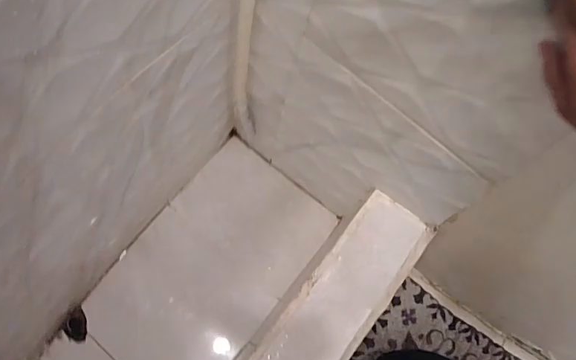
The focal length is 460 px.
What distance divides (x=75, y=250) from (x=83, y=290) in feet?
0.490

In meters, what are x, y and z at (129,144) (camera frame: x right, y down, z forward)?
(-0.216, -0.043, 0.590)

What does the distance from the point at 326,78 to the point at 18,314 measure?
1.824ft

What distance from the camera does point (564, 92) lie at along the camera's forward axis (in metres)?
0.296

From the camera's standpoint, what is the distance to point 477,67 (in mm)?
400

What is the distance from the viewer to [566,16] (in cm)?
26.6

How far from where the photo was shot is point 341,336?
595 millimetres

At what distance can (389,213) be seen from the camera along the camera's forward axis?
681 millimetres

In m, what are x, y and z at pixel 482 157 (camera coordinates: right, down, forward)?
(0.221, -0.024, 0.489)

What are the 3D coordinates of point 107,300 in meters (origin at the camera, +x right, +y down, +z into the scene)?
(-0.341, 0.218, 0.778)

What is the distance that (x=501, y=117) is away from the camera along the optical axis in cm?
42.6

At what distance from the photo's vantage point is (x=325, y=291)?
0.617 m

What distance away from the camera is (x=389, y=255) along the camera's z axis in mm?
654

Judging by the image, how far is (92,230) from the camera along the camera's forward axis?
65.1 centimetres
